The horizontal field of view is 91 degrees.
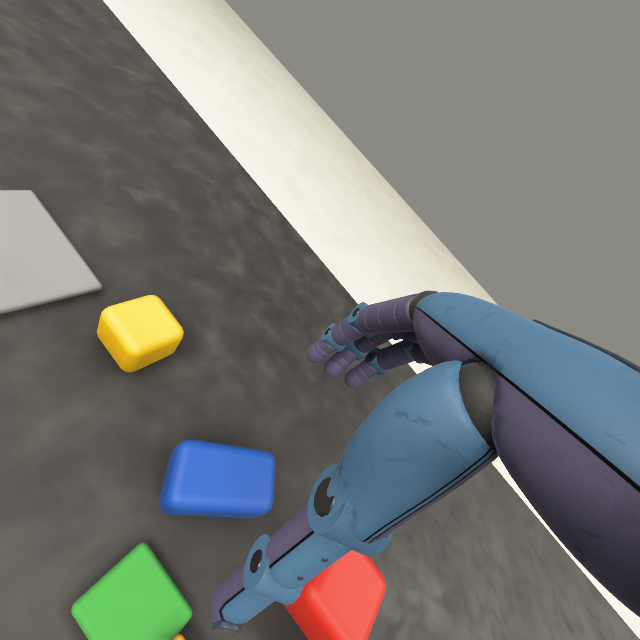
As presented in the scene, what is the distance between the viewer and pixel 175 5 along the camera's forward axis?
3187 millimetres

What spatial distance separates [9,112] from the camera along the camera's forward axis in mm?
359

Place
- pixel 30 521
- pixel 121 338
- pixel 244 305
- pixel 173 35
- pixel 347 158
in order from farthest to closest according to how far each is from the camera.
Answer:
pixel 347 158 → pixel 173 35 → pixel 244 305 → pixel 121 338 → pixel 30 521

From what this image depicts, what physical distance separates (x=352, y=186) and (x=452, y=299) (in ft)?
11.258

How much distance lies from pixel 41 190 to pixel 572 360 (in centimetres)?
45.7

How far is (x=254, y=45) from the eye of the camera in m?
4.071

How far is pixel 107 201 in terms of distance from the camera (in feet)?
1.212

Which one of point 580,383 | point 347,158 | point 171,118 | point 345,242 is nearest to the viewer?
point 580,383

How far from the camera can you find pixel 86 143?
0.401 meters

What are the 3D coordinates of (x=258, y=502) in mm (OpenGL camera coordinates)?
(-49, -145, -248)

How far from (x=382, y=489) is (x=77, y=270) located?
0.337 metres

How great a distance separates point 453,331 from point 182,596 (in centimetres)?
25.6

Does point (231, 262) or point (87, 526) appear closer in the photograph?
point (87, 526)

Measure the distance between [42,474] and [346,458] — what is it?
237 mm

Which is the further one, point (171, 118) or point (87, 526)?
point (171, 118)

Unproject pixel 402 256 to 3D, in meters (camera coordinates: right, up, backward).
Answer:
(0.782, 0.602, -2.964)

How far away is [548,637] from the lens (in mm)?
389

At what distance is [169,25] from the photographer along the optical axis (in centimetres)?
280.8

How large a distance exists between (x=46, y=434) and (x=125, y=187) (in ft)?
1.013

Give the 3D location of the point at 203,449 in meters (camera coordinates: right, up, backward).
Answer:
(-0.092, -0.102, -0.246)

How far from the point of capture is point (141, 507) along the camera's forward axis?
0.233m

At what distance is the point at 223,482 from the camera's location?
241 mm
